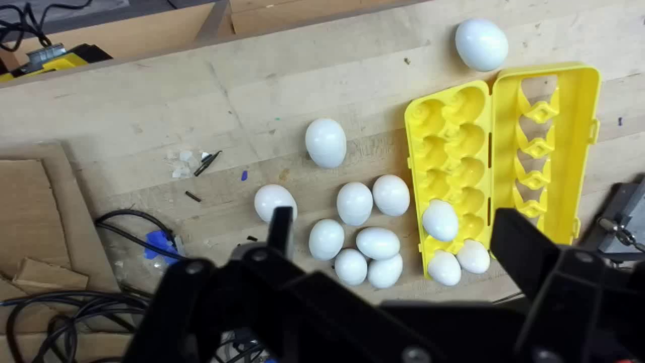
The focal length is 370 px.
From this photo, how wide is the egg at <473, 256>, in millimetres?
46 millimetres.

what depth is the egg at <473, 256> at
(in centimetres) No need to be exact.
53 centimetres.

